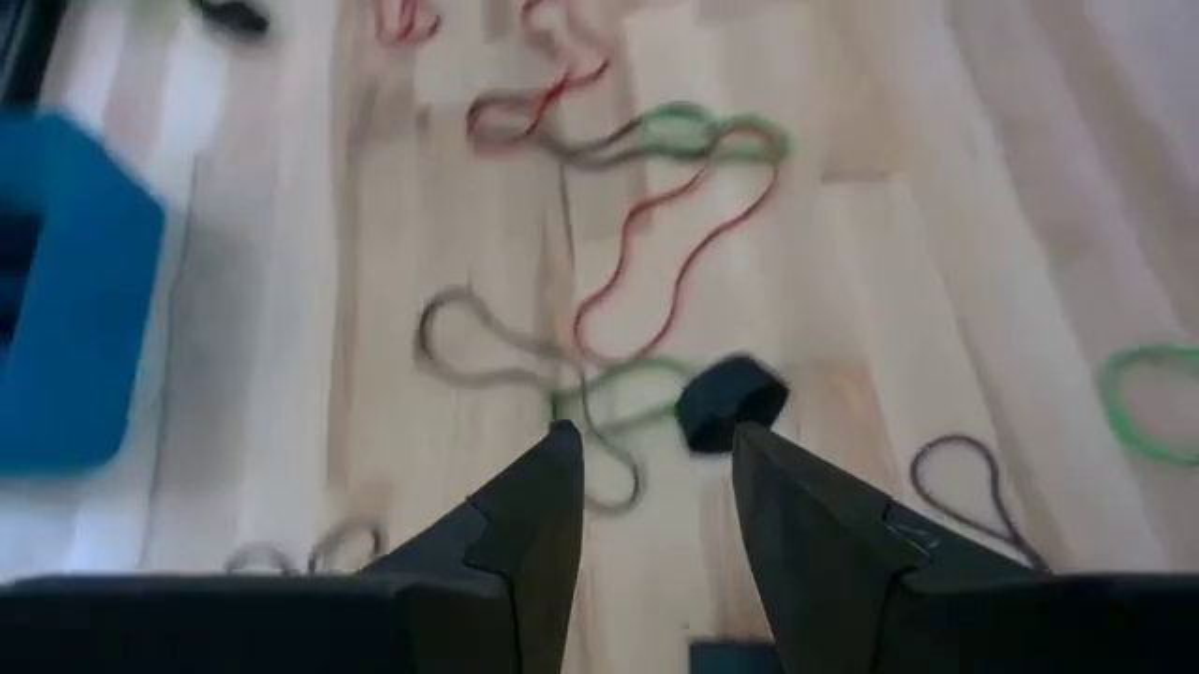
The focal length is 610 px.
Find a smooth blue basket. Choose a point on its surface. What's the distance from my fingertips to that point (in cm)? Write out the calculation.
Where the fingertips would meet: pixel (661, 449), depth ≈ 11.0 cm
Smooth blue basket: pixel (81, 216), depth ≈ 30.2 cm
Ahead = object depth - fingertip depth = 30.2 - 11.0 = 19.2 cm
Right of the fingertips ≈ -27.3 cm
Down from the fingertips ≈ -8.3 cm
Distance = sqrt(ahead^2 + right^2 + down^2) = sqrt(19.2^2 + (-27.3)^2 + (-8.3)^2) = 34.4 cm
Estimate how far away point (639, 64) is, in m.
0.353
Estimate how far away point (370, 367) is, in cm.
30.9
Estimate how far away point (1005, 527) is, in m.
0.245
